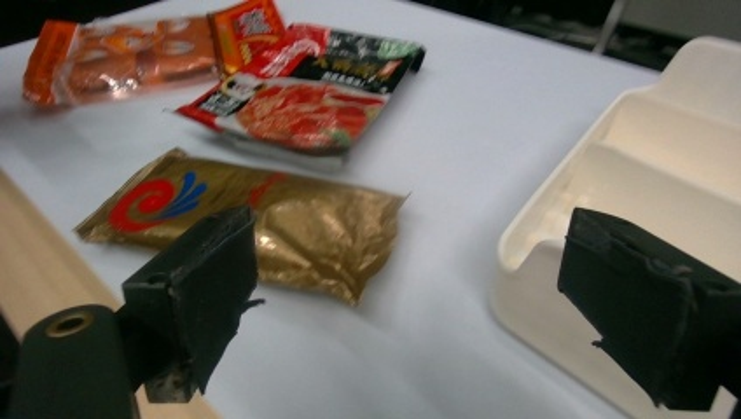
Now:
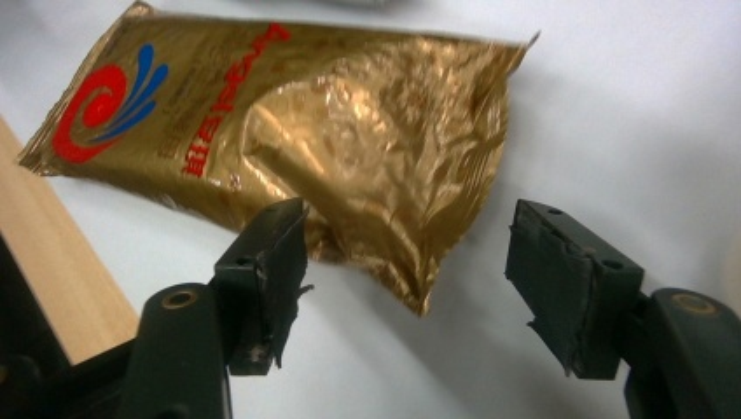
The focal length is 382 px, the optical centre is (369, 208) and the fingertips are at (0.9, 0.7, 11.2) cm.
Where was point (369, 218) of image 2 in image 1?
[330, 267]
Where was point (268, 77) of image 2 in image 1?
[276, 196]
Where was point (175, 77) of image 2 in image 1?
[213, 190]
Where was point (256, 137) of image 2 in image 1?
[270, 222]
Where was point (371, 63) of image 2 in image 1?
[332, 196]
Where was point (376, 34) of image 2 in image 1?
[334, 183]
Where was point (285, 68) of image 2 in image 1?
[286, 193]
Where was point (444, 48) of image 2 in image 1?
[369, 194]
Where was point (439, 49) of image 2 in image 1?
[366, 194]
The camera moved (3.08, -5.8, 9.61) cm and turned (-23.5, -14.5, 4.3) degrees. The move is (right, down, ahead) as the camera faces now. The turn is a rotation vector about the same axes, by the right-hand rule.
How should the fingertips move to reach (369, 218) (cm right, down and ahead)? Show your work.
In image 1: (330, 267)
Lens distortion: small
With the camera's turn undone = (330, 267) rotated by (23.5, 14.5, -4.3) degrees = (427, 106)
Shift in y = 106 − 218 = -112 px
Pixels from centre = 106 − 208 = -102 px
Depth = (focal length × move down − pixels from centre × move ahead) / shift = (382 × (-5.8) − (-102) × 9.61) / (-112) = (-2215.6 − (-980.22)) / (-112) = -1235.38 / (-112) = 11.0 cm
Right of the camera = (x − centre x) × depth / focal length = (369 − 369) × 11.0 / 382 = 0.0 cm
Down from the camera = (y − centre y) × depth / focal length = (218 − 208) × 11.0 / 382 = 0.3 cm
Offset = (right, down, depth) − fingertips = (0.0, 0.3, 11.0) − (0.9, 0.7, 11.2) = (-0.9, -0.4, -0.2) cm
Between the fingers? yes
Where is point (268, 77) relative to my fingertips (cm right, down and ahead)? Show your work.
In image 1: (276, 196)
Lens distortion: small
With the camera's turn undone = (276, 196) rotated by (23.5, 14.5, -4.3) degrees = (365, 34)
Shift in x = 365 − 268 = 97 px
Pixels from centre = 365 − 369 = -4 px
Depth = (focal length × move right − pixels from centre × move ahead) / shift = (382 × 3.08 − (-4) × 9.61) / 97 = (1176.56 − (-38.44)) / 97 = 1215 / 97 = 12.5 cm
Right of the camera = (x − centre x) × depth / focal length = (268 − 369) × 12.5 / 382 = -3.3 cm
Down from the camera = (y − centre y) × depth / focal length = (77 − 208) × 12.5 / 382 = -4.3 cm
Offset = (right, down, depth) − fingertips = (-3.3, -4.3, 12.5) − (0.9, 0.7, 11.2) = (-4.2, -5.0, 1.3) cm
Between the fingers? no
